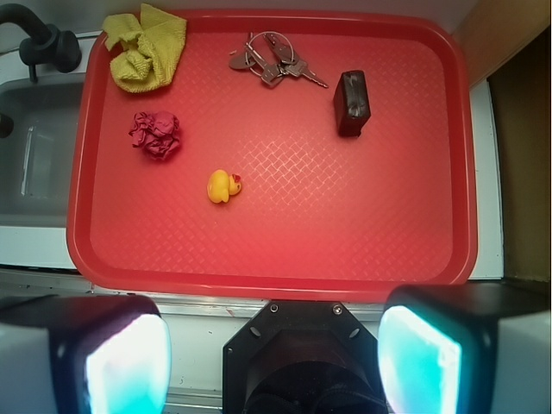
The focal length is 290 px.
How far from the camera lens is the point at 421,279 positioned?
10.99 inches
